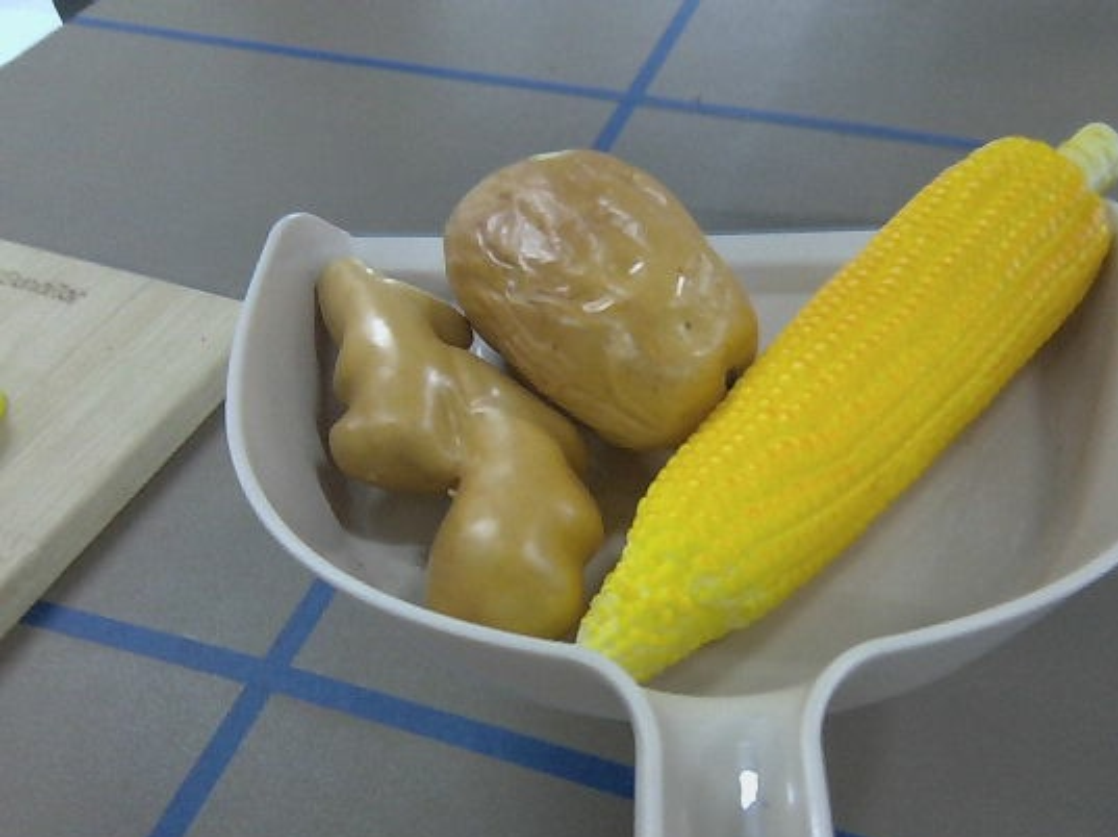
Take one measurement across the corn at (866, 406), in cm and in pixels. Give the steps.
True size ≈ 4.6 cm
Endpoints: (786, 329), (927, 465)
Size in pixels = √((927 - 786)² + (465 - 329)²) = 196 px
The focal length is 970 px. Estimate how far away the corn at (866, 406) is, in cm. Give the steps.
Depth = focal length × true size / size in pixels = 970 × 4.6 / 196 = 22.8 cm
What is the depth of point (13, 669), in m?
0.33
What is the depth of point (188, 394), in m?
0.39
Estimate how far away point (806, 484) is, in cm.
20.5
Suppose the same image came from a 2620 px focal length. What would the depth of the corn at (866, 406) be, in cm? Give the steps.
Depth = focal length × true size / size in pixels = 2620 × 4.6 / 196 = 61.5 cm
